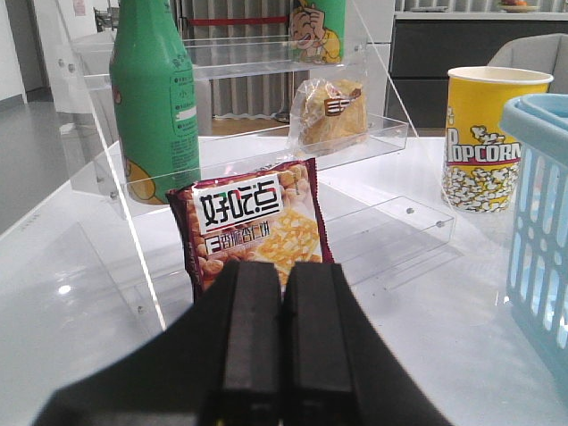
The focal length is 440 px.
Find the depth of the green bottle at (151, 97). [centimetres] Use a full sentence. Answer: The z-distance from the camera to the green bottle at (151, 97) is 34.0 centimetres.
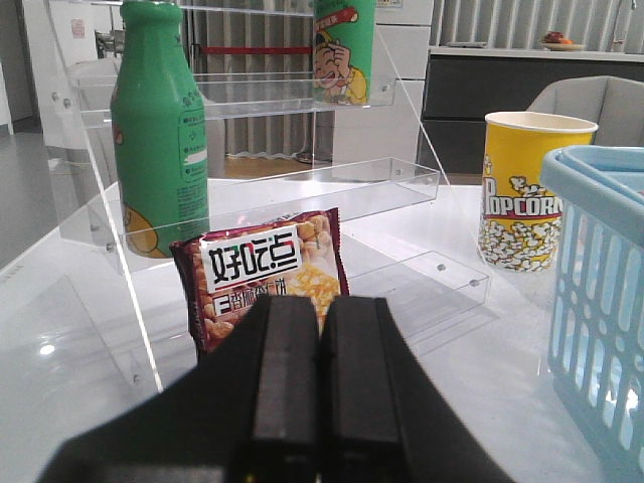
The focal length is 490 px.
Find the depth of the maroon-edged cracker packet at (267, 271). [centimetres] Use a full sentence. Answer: The z-distance from the camera to the maroon-edged cracker packet at (267, 271) is 37.0 centimetres.
